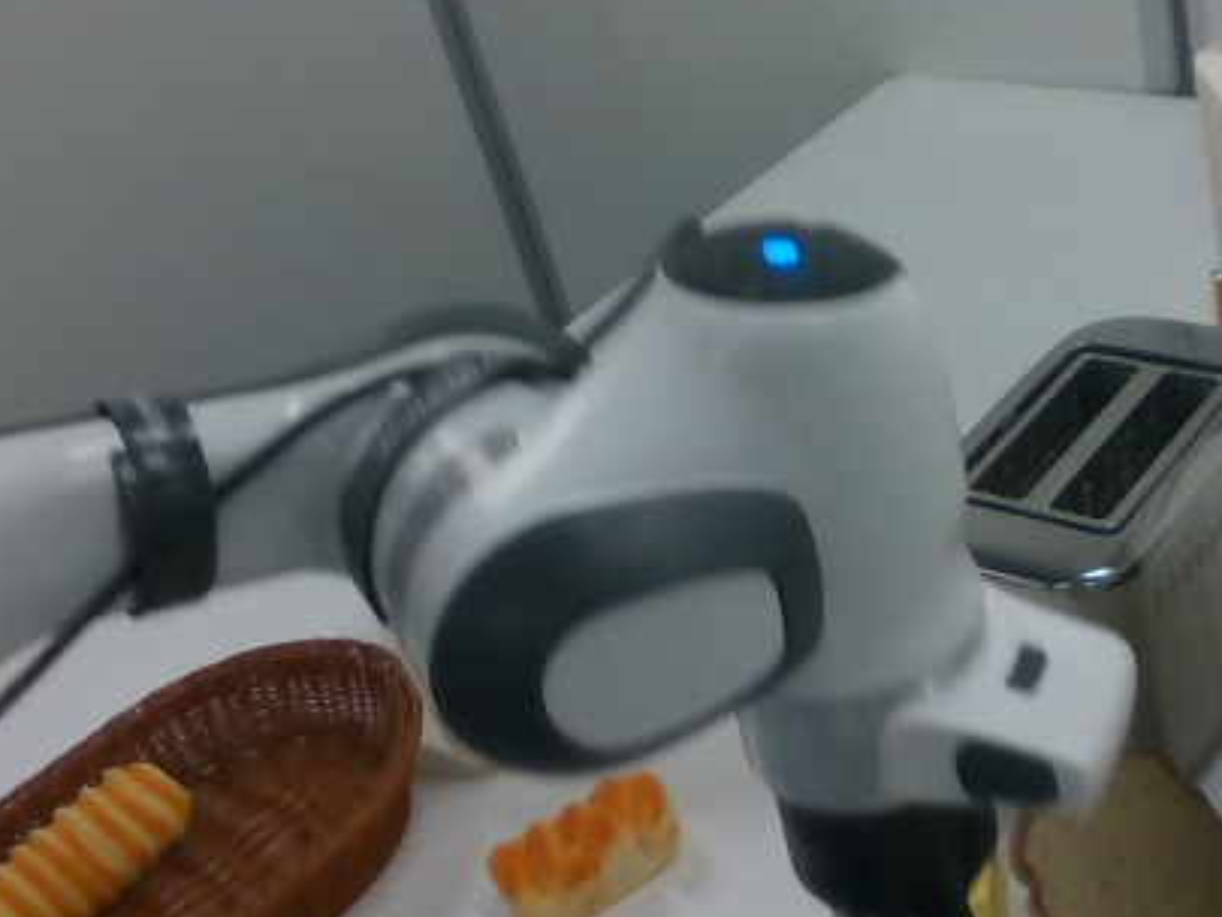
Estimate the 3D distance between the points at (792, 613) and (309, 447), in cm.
16.6
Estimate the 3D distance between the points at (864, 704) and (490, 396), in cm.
14.6
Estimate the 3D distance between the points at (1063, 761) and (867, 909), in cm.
10.2
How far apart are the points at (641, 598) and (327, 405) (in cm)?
14.5
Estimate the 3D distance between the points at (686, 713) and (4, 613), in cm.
19.4
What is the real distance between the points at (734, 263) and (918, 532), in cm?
9.5
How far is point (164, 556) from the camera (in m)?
0.55
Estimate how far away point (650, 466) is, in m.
0.50
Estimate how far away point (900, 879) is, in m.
0.60
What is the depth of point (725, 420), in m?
0.50
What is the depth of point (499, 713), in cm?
49.4
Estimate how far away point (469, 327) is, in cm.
59.2
